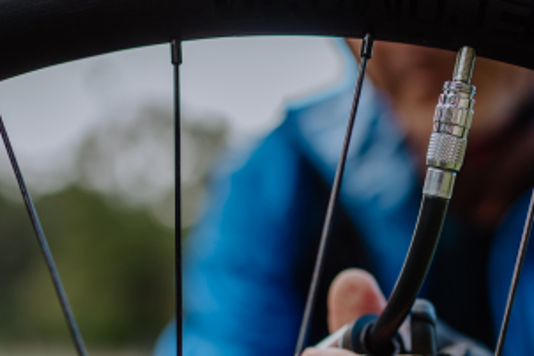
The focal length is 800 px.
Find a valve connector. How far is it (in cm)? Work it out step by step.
Position in the image: (453, 123)
Edge pixels: (437, 195), (467, 46)
Apparent size = √((467 − 437)² + (195 − 46)²) = 152 px
Physical size ≈ 5.7 cm
Distance = focal length × physical size / apparent size = 800 × 5.7 / 152 = 30.0 cm
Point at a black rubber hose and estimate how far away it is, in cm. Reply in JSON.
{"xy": [409, 277], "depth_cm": 31.4}
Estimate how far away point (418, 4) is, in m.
0.295
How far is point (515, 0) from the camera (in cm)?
28.8
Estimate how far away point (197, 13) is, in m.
0.308
